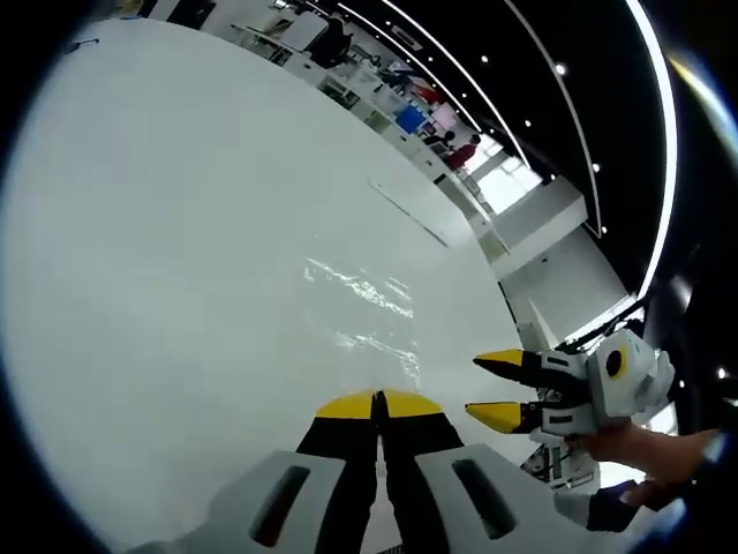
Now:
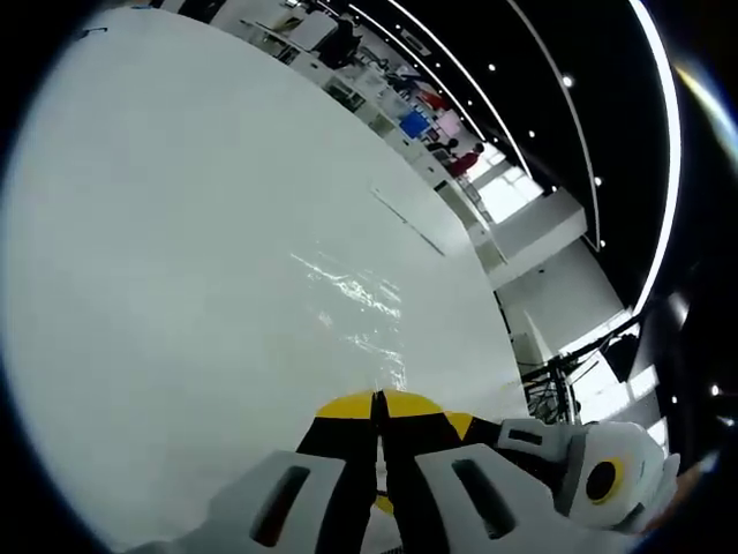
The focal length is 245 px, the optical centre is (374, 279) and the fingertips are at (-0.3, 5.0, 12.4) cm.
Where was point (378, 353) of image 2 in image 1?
[392, 353]
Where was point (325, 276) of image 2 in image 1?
[337, 276]
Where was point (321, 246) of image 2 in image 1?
[328, 246]
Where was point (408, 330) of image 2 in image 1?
[419, 327]
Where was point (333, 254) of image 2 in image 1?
[335, 253]
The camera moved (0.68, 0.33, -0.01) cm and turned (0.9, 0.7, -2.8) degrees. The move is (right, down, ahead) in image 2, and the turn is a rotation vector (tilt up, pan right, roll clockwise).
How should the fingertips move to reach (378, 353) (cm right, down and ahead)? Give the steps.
Same point in image 1: (392, 353)
Lens distortion: small
Without the rotation = (392, 353) rotated by (-0.9, -0.7, 2.8) degrees = (385, 358)
Disparity in x = 385 − 378 = 7 px, too small to triangulate
Depth by eye ≈ 27.1 cm
Right of the camera ≈ 0.5 cm
Down from the camera ≈ 8.5 cm
Offset = (right, down, depth) − fingertips = (0.5, 8.5, 27.1) − (-0.3, 5.0, 12.4) = (0.8, 3.5, 14.7) cm
Between the fingers? no
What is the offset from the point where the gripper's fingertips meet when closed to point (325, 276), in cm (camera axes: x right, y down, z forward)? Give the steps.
Same point in image 1: (337, 276)
Lens distortion: small
Without the rotation = (337, 276) rotated by (-0.9, -0.7, 2.8) degrees = (334, 278)
Disparity in x = 334 − 325 = 9 px, too small to triangulate
Depth by eye ≈ 27.5 cm
Right of the camera = (x − centre x) × depth ÷ focal length = (325 − 374) × 27.5 ÷ 245 = -5.5 cm
Down from the camera = (y − centre y) × depth ÷ focal length = (276 − 279) × 27.5 ÷ 245 = -0.3 cm
Offset = (right, down, depth) − fingertips = (-5.5, -0.3, 27.5) − (-0.3, 5.0, 12.4) = (-5.2, -5.3, 15.1) cm
Between the fingers? no
